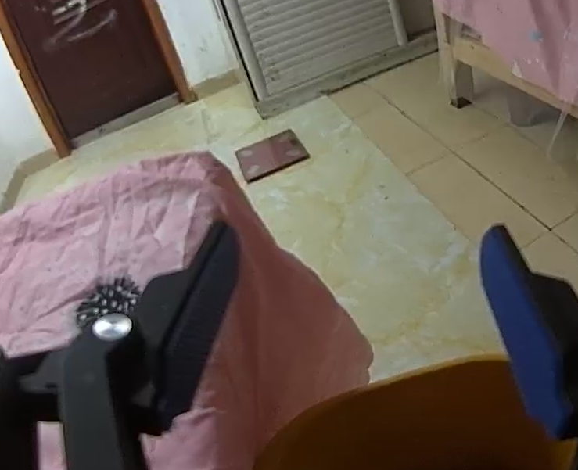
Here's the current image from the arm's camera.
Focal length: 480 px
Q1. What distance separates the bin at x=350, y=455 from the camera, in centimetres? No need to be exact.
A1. 34

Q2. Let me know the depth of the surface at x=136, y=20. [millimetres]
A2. 2407

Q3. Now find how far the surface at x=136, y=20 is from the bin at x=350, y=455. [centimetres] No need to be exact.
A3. 262

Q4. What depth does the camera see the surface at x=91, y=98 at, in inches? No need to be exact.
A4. 101

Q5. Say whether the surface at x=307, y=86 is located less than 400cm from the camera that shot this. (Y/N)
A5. Y.

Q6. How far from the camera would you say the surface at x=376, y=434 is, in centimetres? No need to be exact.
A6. 34

